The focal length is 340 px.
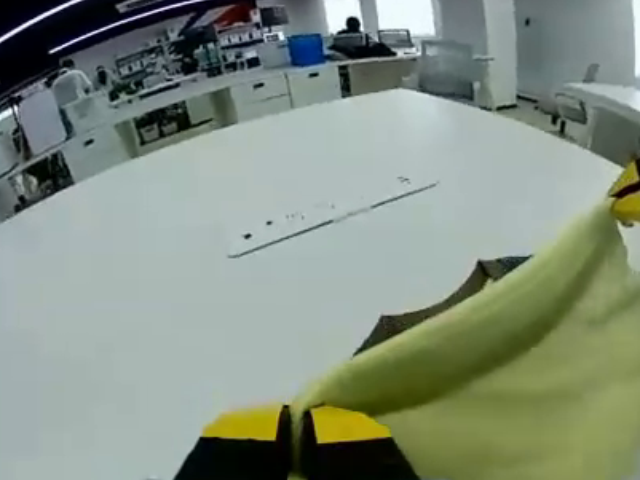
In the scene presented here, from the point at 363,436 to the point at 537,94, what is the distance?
18.025 ft

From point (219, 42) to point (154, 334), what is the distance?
20.156 ft

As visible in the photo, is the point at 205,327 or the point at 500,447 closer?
the point at 500,447

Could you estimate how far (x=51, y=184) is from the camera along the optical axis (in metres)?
1.963

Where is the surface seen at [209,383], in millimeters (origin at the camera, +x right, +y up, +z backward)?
(-79, -104, -220)

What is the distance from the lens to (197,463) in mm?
69

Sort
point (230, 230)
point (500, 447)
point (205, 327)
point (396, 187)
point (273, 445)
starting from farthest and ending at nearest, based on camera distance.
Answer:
point (396, 187) → point (230, 230) → point (205, 327) → point (500, 447) → point (273, 445)

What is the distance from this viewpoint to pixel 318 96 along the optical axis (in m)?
2.319

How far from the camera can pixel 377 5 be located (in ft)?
16.768

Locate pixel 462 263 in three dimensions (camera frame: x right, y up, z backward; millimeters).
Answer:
(136, -21, -302)

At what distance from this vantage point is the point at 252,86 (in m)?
2.078

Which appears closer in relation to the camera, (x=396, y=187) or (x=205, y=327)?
(x=205, y=327)

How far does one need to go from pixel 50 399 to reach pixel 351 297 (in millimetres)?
290

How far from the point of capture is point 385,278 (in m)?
0.297

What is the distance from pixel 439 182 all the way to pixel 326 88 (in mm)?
2141

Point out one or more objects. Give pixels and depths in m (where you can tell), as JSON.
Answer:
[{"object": "thin pale strip", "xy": [327, 216], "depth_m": 0.396}, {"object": "brown template", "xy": [446, 302]}, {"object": "large white round table", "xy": [85, 318], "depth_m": 0.290}, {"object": "pale yellow garment", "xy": [516, 385]}]

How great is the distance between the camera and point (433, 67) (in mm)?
2516

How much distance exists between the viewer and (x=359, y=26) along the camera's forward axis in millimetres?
3641
